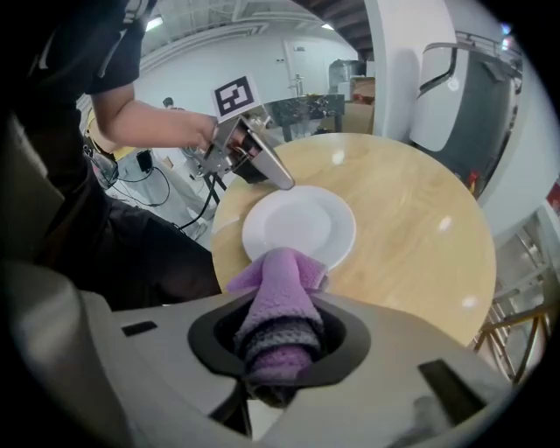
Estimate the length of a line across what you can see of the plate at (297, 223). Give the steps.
Physical size ≈ 15.6 cm
Edges: (245, 219), (355, 231)
Apparent size = √((355 - 245)² + (231 - 219)²) = 111 px
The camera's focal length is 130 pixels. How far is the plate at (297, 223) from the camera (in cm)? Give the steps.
Distance from the camera = focal length × physical size / apparent size = 130 × 15.6 / 111 = 18.3 cm
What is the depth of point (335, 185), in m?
0.223
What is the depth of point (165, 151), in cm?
181.5
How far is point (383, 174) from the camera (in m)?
0.217
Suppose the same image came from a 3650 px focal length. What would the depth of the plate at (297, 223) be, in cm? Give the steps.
Distance from the camera = focal length × physical size / apparent size = 3650 × 15.6 / 111 = 513.0 cm
